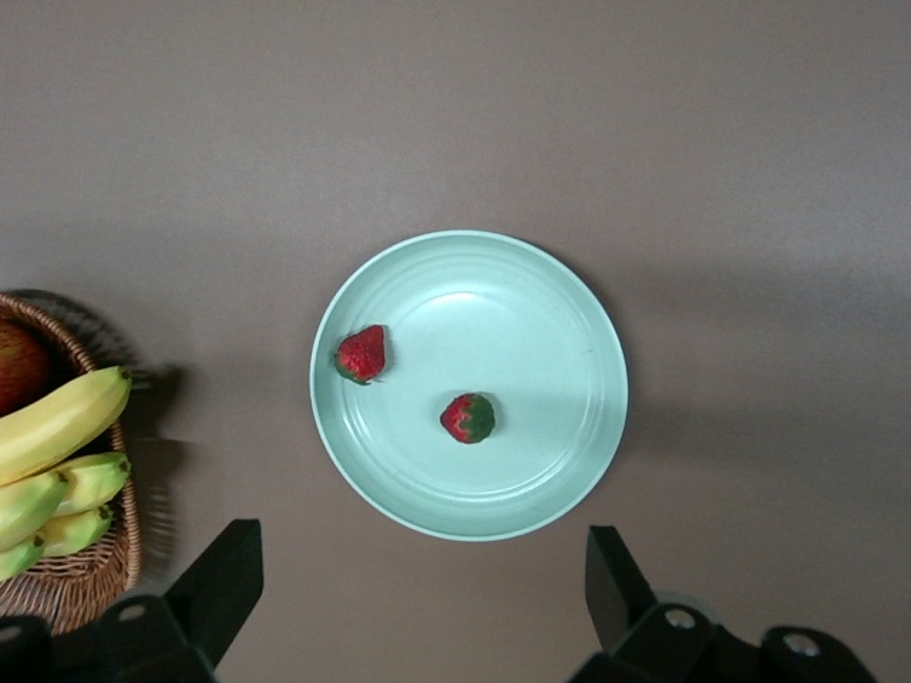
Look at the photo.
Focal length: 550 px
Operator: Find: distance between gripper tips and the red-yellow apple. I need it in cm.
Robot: 36.0 centimeters
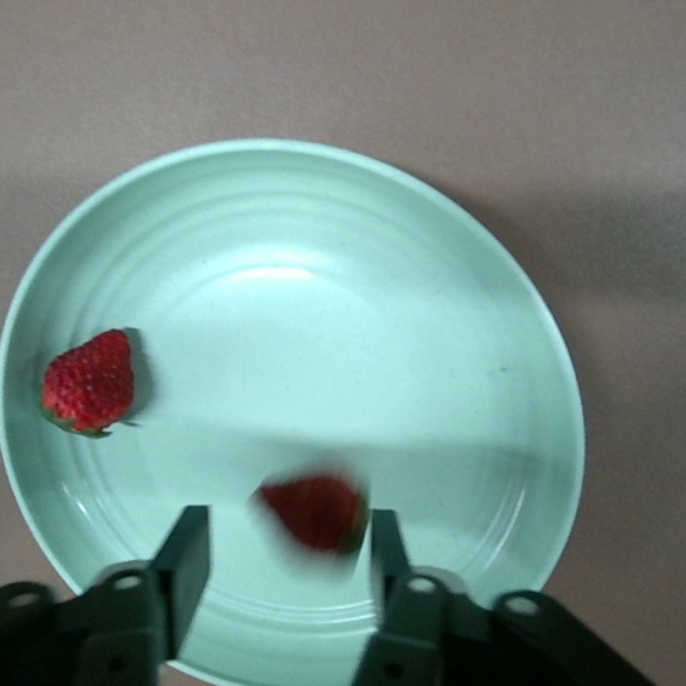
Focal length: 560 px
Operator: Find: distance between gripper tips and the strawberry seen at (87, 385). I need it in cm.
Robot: 8.8 centimeters
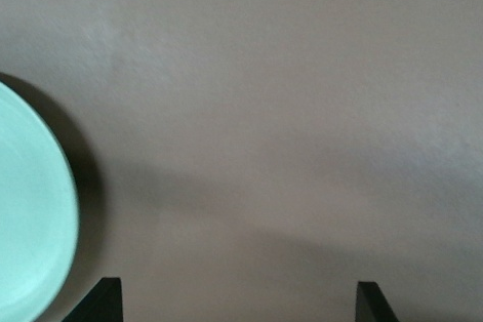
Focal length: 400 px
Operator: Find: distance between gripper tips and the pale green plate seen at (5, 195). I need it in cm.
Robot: 20.8 centimeters
